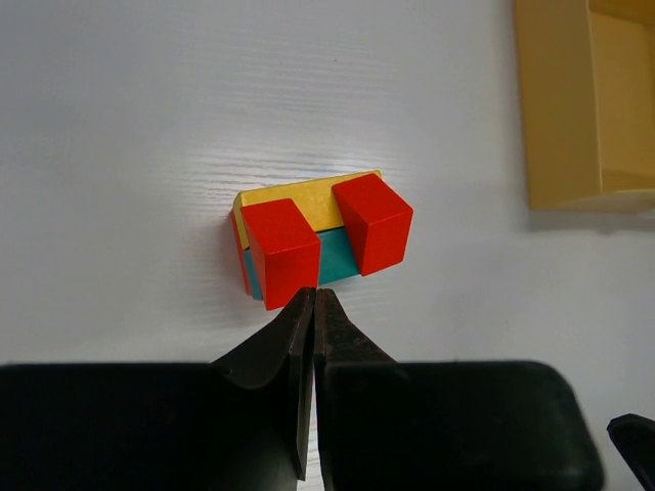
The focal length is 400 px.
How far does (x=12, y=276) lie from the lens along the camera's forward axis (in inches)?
7.36

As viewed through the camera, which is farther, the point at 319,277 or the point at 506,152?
the point at 506,152

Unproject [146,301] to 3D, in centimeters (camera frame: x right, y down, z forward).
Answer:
(-9.5, 2.6, 20.7)

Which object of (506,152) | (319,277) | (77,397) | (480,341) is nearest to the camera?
(77,397)

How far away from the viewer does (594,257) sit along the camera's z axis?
332 millimetres

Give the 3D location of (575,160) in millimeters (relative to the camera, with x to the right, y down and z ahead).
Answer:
(169, -63, 273)

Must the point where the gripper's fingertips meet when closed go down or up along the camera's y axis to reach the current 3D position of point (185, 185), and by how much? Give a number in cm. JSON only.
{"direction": "up", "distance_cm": 5.2}

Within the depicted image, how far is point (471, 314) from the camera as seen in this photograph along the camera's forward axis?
281 millimetres

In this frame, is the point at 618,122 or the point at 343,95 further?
the point at 618,122

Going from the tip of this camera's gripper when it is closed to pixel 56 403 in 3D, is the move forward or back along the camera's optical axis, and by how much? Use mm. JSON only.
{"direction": "back", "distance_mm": 117}

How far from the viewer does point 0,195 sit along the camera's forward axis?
0.617 ft

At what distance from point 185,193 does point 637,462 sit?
0.245 metres

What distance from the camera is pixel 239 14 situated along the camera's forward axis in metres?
0.239

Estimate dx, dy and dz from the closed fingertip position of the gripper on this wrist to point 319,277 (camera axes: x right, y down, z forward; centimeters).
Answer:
(0.1, -0.4, 4.2)

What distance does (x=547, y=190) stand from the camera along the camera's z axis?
0.296 m

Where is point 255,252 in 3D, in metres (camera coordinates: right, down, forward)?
(-0.033, 0.000, 0.175)

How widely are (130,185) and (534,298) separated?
0.286m

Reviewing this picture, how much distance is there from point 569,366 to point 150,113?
34.3 centimetres

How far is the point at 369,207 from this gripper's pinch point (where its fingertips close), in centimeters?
5.8

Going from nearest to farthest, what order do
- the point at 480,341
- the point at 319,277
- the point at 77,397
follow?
1. the point at 77,397
2. the point at 319,277
3. the point at 480,341

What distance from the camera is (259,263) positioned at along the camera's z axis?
0.570ft

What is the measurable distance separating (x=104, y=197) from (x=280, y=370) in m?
0.176

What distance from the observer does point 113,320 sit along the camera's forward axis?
20.1 centimetres

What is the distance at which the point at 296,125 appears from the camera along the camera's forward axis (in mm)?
246

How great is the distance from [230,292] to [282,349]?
0.143 meters

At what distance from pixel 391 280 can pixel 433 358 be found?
2.37 inches

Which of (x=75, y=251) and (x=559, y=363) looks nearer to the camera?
(x=75, y=251)
